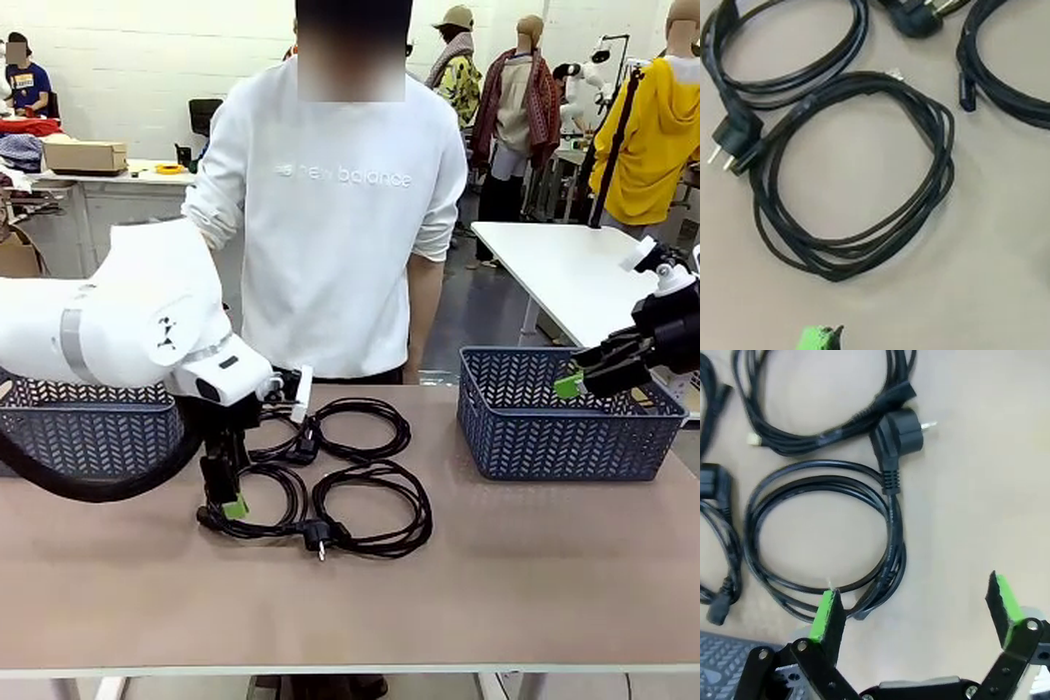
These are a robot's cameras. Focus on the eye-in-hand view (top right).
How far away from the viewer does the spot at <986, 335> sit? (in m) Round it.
0.39 m
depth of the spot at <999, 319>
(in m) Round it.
0.39 m
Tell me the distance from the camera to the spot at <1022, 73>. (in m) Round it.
0.48 m
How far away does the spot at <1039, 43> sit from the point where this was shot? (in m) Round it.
0.50 m
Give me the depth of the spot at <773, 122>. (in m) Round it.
0.51 m
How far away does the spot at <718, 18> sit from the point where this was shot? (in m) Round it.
0.55 m
